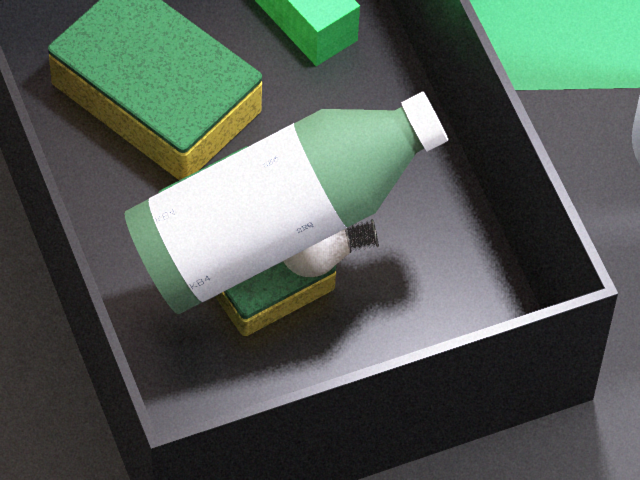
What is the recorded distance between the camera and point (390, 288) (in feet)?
5.295

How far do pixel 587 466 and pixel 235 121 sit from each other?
0.291 meters

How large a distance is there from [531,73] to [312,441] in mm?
320

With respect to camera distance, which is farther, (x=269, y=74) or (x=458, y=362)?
(x=269, y=74)

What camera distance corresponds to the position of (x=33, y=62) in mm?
1688

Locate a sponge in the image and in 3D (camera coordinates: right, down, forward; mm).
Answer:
(156, 81), at (-95, -92, 1637)

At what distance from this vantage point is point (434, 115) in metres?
1.517

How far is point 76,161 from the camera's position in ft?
5.422

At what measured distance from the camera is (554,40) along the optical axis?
1.710m

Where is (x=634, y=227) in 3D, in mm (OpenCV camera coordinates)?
(183, -7, 1643)

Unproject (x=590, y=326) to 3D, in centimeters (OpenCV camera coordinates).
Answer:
(14.4, 4.6, 150.2)

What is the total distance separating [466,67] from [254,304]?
0.182 m

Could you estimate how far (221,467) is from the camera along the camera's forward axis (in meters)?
1.476

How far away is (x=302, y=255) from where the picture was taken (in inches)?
61.43

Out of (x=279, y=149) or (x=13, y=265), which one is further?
(x=13, y=265)

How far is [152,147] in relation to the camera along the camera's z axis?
1640 mm

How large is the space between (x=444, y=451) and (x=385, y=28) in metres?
0.286
